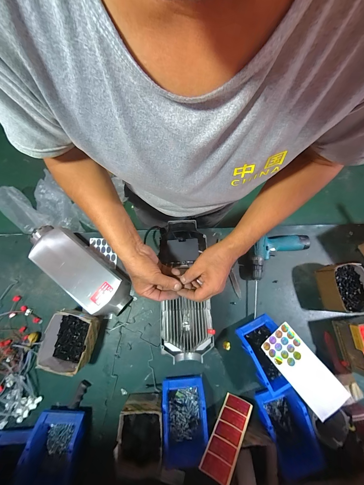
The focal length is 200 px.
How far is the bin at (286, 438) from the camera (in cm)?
56.8
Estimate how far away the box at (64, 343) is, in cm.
58.9
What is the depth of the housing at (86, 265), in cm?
64.4
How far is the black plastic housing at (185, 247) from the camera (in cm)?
56.2
